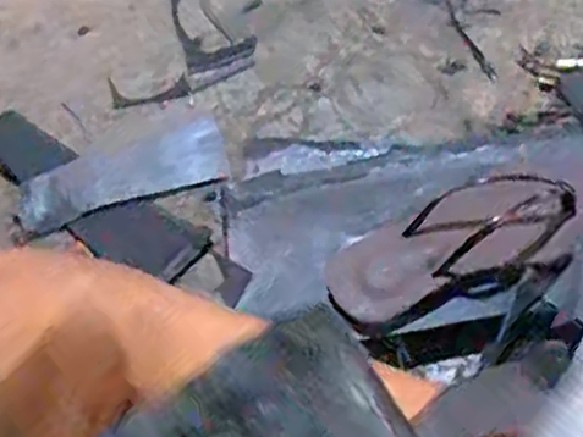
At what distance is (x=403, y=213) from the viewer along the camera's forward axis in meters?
0.64

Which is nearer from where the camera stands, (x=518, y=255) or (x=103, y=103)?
(x=518, y=255)

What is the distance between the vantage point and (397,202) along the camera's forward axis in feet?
2.15

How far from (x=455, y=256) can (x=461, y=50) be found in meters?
0.28

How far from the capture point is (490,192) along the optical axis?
63.3 centimetres

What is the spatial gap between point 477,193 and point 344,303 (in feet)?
0.48

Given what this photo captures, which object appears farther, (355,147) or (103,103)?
(103,103)

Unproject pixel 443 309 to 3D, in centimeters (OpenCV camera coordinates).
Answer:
(11.4, 6.9, 59.5)

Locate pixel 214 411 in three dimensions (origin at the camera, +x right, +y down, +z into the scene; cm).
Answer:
(-2.9, 7.4, 30.1)

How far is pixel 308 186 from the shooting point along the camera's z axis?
0.70m

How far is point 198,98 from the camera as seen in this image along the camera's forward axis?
79.5cm

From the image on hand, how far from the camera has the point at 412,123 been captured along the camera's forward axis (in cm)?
72.9

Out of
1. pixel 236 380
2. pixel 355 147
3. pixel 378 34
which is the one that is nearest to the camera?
pixel 236 380

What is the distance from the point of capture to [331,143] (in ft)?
2.41

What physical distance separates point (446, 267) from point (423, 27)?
32.3cm

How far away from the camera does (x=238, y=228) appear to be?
2.240 feet

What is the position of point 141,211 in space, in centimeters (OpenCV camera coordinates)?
(-13.7, -0.6, 72.0)

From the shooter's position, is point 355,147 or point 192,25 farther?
point 192,25

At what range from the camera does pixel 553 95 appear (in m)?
0.77

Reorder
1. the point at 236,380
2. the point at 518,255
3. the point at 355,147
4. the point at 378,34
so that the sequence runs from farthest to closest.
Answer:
the point at 378,34 → the point at 355,147 → the point at 518,255 → the point at 236,380

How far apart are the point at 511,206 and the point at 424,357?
0.441ft

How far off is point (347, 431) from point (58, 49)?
2.171ft

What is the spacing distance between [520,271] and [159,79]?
0.42m
